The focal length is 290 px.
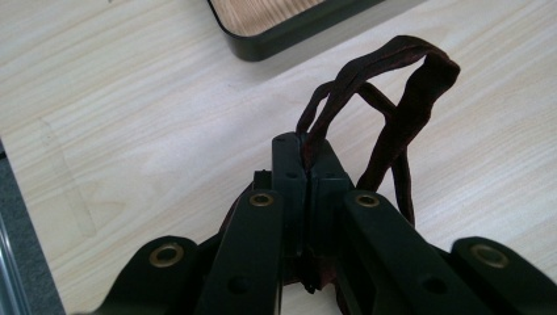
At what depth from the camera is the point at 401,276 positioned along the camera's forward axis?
52 mm

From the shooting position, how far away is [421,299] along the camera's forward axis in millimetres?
48

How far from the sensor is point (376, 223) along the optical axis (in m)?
0.068

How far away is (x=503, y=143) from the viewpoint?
0.578ft

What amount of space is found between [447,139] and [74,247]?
24.6 cm

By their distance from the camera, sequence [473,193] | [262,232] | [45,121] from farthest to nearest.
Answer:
[45,121], [473,193], [262,232]

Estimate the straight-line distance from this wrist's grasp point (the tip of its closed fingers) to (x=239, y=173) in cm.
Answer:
7.8

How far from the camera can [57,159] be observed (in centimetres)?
18.9

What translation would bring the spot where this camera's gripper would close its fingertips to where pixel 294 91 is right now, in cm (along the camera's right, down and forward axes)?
(0.1, -4.6, 7.6)

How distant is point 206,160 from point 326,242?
0.383 ft

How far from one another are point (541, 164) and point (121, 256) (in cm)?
26.6

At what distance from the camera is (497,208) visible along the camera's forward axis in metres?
0.171

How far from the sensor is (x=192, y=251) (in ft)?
0.204

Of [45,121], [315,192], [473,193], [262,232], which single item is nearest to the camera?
[262,232]

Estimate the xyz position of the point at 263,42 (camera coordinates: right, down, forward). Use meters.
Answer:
(-0.009, -0.069, 0.171)

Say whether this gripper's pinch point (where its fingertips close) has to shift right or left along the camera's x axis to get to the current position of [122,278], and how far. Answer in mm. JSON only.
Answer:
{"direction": "left", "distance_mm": 40}

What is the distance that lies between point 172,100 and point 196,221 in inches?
3.21

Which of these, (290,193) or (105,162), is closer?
(290,193)

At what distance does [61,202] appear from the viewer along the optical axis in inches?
7.26

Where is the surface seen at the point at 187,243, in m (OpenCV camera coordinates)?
(-0.021, 0.019, 0.064)

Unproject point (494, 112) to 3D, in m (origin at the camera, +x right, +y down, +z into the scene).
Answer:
(0.137, -0.029, 0.179)

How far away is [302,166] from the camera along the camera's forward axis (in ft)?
0.311

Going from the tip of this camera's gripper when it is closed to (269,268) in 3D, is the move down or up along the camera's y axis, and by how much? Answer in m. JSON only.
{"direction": "down", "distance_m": 0.019}

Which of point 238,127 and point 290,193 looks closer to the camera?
point 290,193

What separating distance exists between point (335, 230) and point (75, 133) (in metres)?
0.191
